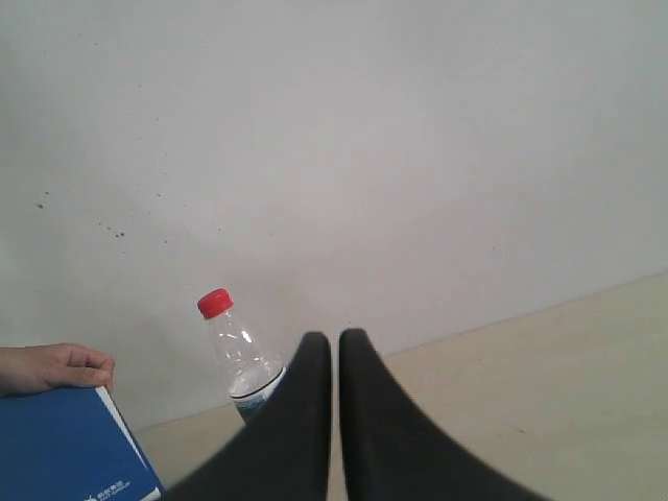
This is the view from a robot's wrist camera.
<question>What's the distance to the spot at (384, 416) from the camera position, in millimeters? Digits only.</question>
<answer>80</answer>
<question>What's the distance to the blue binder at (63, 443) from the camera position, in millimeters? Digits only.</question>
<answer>453</answer>
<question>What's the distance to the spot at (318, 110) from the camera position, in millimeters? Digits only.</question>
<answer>653</answer>
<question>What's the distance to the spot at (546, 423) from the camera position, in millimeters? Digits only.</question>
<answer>483</answer>
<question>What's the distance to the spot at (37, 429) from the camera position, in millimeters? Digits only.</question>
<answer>453</answer>
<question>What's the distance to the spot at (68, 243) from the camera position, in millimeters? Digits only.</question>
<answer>774</answer>
